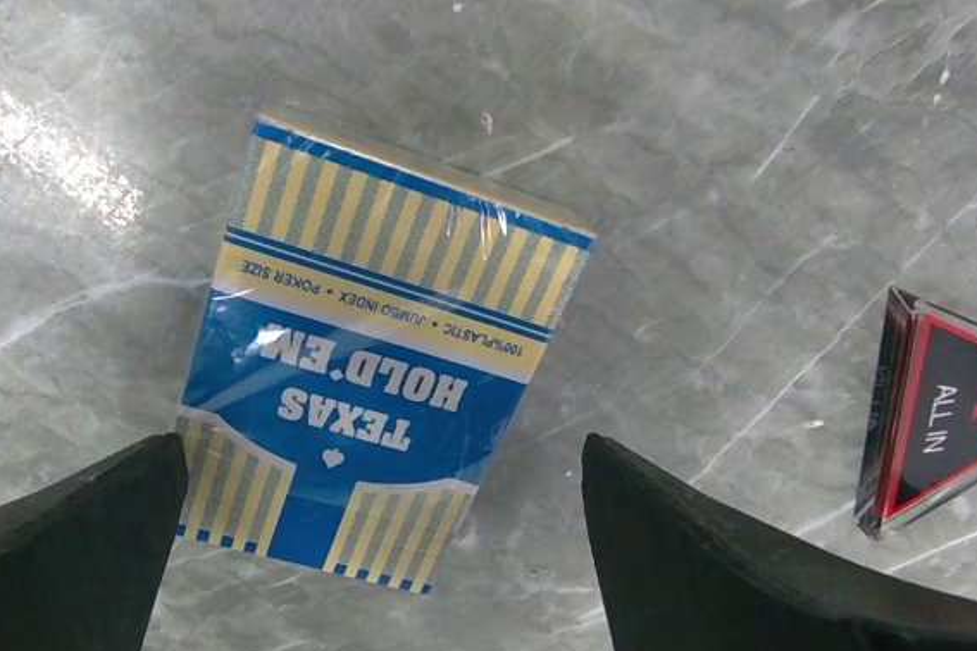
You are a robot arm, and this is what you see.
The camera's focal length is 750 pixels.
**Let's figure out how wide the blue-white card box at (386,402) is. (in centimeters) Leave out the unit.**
6.5

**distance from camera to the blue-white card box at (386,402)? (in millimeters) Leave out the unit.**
150

